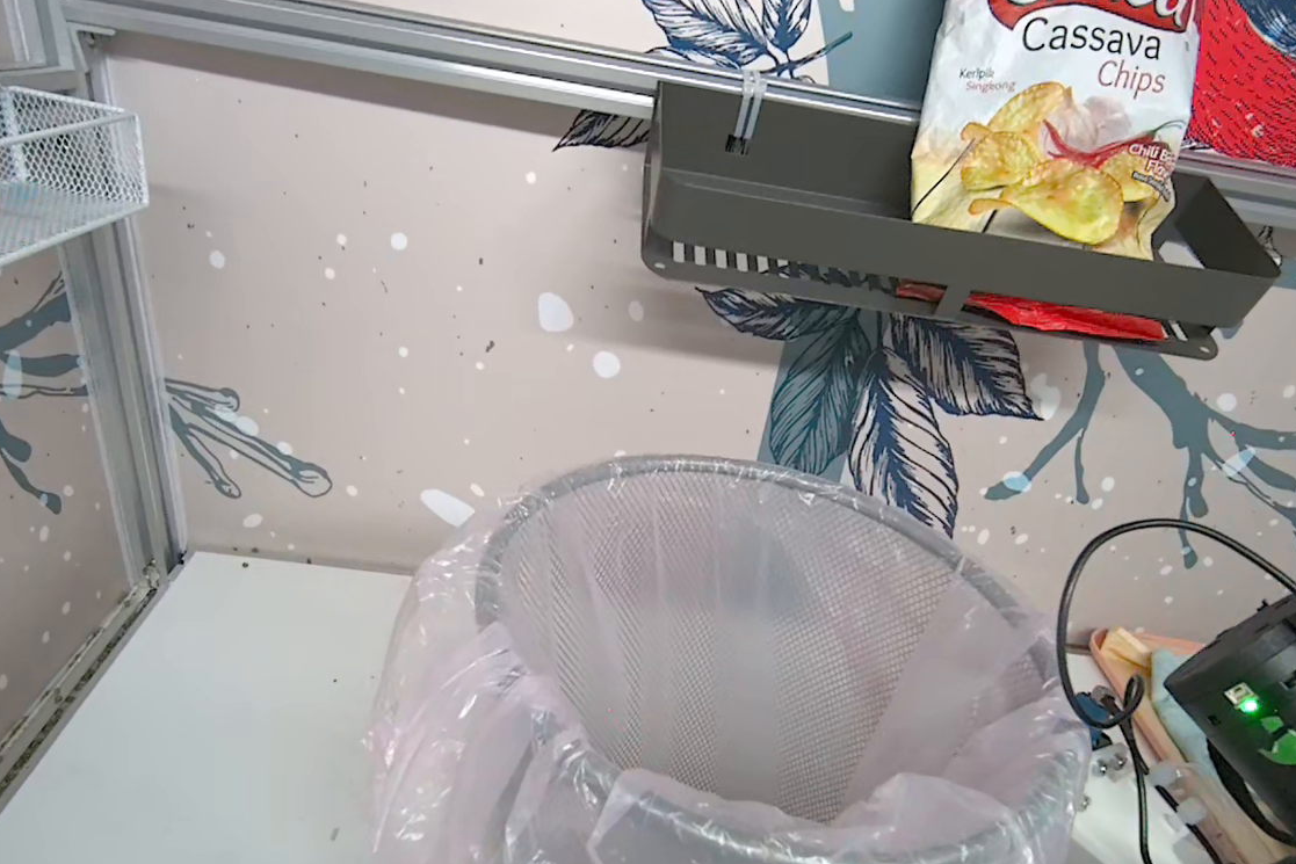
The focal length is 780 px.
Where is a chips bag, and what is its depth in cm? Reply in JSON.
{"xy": [1059, 86], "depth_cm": 49.6}
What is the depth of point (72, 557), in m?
0.648
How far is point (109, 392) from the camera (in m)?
0.653
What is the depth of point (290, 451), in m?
0.717
